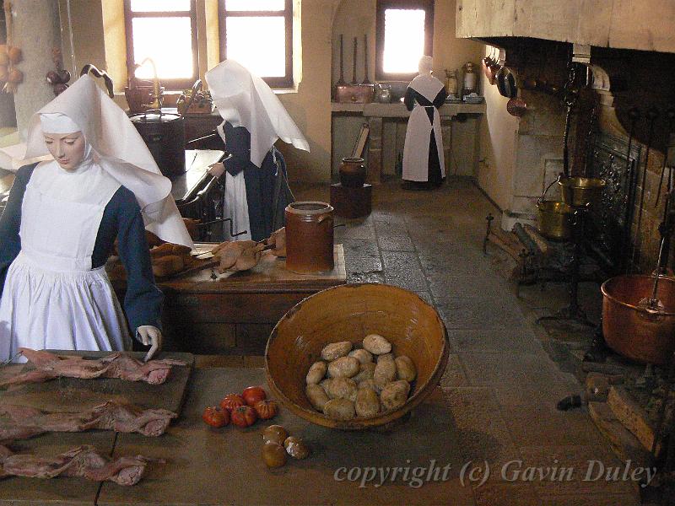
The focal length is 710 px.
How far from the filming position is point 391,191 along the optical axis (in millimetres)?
9789

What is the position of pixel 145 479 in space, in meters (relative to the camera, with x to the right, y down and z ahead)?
(-0.50, 0.59, 1.85)

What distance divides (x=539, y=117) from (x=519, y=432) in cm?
416

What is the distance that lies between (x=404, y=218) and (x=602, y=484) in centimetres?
523

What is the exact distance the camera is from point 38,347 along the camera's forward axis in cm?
287

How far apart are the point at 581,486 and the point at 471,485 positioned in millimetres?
1722

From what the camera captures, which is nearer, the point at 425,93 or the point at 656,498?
the point at 656,498

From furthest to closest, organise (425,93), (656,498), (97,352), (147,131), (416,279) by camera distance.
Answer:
(425,93) → (416,279) → (147,131) → (656,498) → (97,352)

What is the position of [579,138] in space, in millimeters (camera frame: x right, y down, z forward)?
(2234, -1056, 6566)

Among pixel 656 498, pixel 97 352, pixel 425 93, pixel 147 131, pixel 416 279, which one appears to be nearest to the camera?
pixel 97 352

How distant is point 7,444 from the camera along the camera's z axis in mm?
1943

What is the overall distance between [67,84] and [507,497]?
15.1ft

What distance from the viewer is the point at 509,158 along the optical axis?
7863 mm

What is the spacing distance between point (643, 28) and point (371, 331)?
152 cm

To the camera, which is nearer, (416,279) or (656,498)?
(656,498)

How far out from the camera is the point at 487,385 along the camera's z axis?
4.31 metres

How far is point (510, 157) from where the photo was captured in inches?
308

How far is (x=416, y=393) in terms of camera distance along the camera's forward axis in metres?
1.93

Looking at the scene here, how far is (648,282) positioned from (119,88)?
325 inches

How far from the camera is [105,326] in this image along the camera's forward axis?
2.94m

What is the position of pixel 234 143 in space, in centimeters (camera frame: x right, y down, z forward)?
(-79, -83, 543)

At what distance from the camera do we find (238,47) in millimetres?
10242

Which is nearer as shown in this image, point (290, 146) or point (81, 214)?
point (81, 214)
